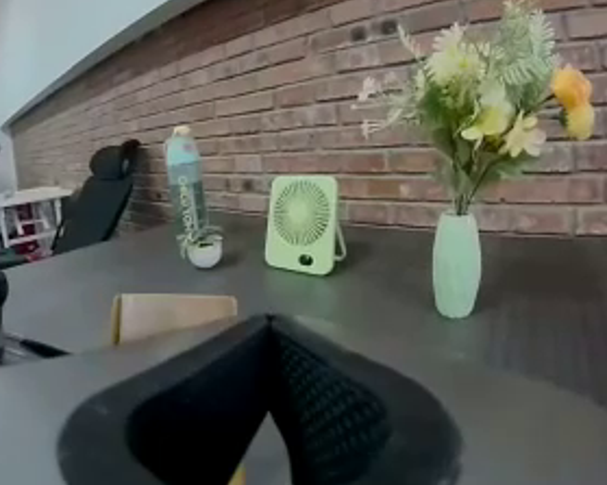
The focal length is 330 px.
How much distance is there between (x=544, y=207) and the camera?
56.0 centimetres

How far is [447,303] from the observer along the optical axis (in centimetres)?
39.4

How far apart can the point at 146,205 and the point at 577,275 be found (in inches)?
55.89

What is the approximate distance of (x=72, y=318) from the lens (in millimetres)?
441

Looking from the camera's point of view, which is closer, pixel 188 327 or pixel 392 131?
pixel 188 327

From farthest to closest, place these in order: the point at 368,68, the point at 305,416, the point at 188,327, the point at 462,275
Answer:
the point at 368,68 → the point at 462,275 → the point at 188,327 → the point at 305,416

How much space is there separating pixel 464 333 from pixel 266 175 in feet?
2.219

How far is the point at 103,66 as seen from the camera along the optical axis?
1268mm

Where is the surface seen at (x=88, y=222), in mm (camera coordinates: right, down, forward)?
(-833, -43, 1138)

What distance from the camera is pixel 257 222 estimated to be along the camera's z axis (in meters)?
0.887

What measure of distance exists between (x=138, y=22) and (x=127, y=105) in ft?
1.474

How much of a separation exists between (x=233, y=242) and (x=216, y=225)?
0.589ft

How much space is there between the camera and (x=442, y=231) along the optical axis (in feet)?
1.228

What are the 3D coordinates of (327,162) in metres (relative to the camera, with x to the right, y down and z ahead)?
(0.060, -0.194, 0.783)

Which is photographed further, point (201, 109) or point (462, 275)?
point (201, 109)

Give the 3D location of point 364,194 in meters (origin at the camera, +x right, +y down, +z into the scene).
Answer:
(0.143, -0.109, 0.759)

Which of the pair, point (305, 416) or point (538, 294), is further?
point (538, 294)

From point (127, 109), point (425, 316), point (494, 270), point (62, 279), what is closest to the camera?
point (425, 316)

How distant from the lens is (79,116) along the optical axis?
156.1 cm

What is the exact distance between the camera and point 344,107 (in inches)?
28.00

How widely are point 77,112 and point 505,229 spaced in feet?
6.894

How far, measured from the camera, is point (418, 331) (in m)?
0.385

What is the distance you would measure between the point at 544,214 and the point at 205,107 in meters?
0.959
